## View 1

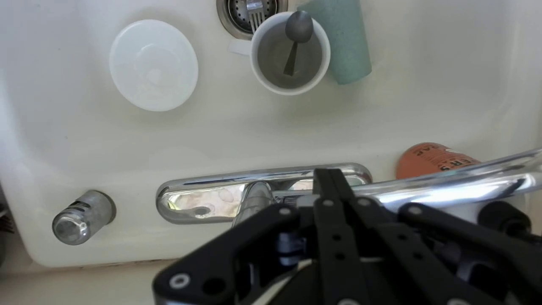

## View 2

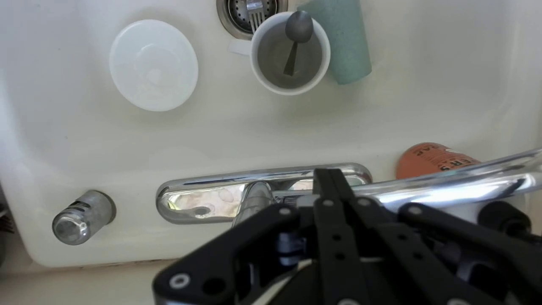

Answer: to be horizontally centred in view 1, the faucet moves left.
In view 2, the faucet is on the right.
